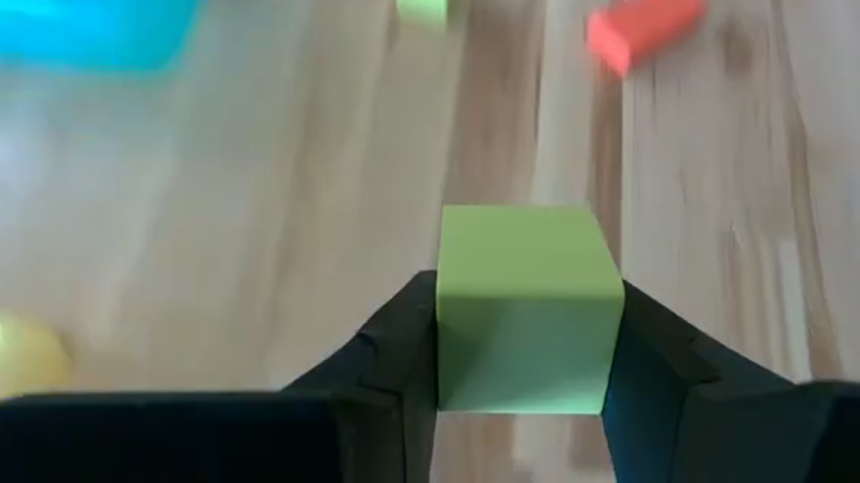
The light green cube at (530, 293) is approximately 1.2 inches in width.
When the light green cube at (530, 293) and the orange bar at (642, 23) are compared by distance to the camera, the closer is the light green cube.
